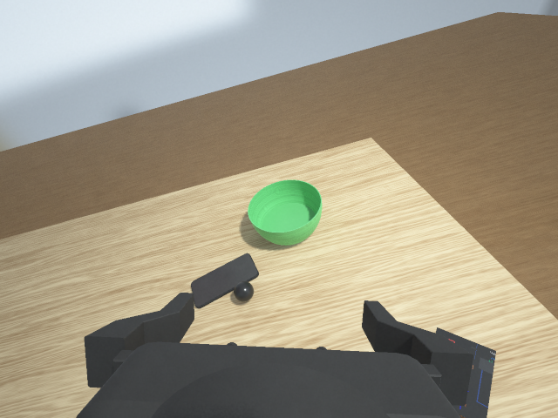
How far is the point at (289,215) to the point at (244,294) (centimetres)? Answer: 23.7
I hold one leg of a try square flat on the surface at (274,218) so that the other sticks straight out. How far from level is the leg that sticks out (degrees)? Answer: 90
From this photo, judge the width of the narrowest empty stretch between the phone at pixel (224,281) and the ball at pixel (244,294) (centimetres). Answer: 1.0
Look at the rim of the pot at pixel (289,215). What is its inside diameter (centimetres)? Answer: 17.0
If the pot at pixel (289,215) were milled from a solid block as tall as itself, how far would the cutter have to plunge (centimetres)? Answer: 6.6
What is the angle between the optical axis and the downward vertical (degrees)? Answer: 47
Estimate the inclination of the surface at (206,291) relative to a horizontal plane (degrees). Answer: 0
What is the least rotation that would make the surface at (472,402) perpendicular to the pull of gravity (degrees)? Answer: 14
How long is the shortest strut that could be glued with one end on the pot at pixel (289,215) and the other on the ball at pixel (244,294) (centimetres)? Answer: 10.2
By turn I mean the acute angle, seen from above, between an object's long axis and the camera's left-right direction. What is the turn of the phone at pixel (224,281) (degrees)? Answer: 26
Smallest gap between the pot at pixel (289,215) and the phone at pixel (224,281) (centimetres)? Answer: 5.0
